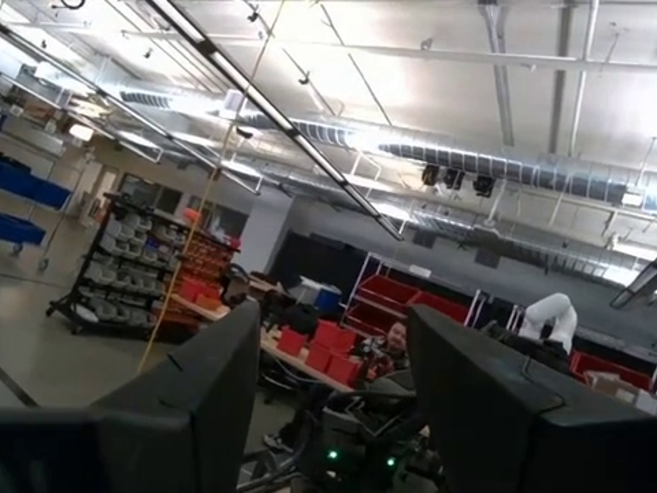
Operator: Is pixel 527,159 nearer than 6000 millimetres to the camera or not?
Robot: yes
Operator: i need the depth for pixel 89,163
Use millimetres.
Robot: 5364 millimetres
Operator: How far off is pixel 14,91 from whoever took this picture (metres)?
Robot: 4.899 metres
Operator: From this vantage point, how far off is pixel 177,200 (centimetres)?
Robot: 529.2 centimetres
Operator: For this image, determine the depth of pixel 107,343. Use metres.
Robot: 4.011 metres
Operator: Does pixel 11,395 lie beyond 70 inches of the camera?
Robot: yes
